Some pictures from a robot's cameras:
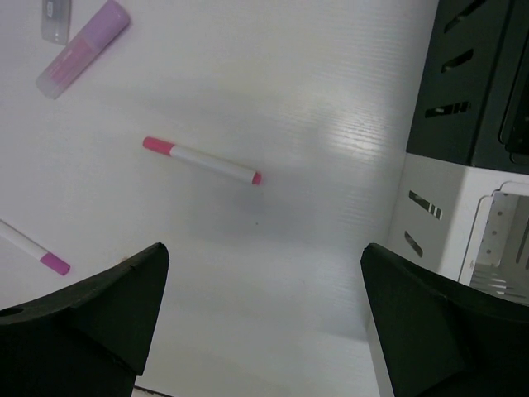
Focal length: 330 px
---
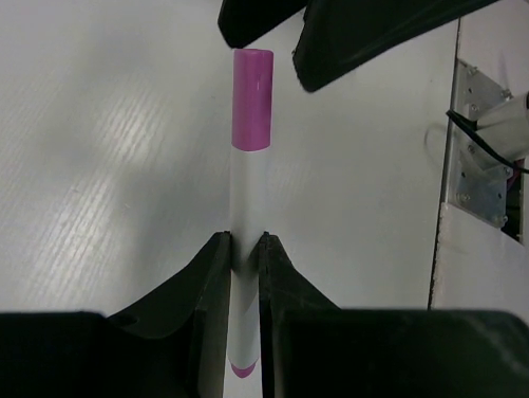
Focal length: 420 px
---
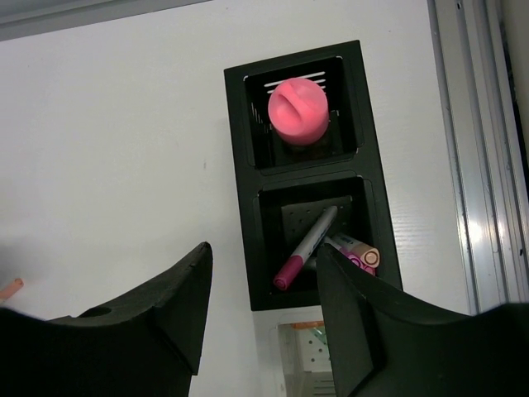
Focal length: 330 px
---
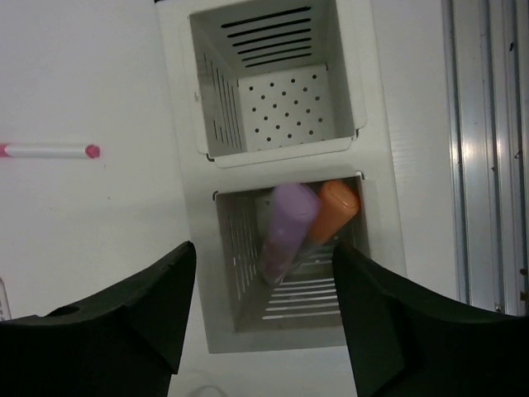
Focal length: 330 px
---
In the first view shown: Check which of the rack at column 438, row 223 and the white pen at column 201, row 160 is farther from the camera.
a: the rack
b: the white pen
b: the white pen
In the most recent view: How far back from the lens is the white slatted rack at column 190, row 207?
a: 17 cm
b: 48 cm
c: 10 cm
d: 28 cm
a: 17 cm
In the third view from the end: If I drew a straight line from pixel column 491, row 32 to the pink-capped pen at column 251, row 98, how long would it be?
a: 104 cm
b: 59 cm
b: 59 cm
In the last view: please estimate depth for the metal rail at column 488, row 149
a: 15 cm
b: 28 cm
b: 28 cm
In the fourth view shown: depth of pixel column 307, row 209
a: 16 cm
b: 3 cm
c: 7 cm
a: 16 cm
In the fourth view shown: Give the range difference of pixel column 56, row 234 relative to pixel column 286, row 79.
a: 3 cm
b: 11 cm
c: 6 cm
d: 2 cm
c: 6 cm
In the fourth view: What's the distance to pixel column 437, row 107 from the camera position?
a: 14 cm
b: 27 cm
b: 27 cm
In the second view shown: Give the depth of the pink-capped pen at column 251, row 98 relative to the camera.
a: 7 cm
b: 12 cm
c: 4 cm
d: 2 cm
b: 12 cm
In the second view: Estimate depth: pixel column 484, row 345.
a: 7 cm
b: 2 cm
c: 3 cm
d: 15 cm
c: 3 cm
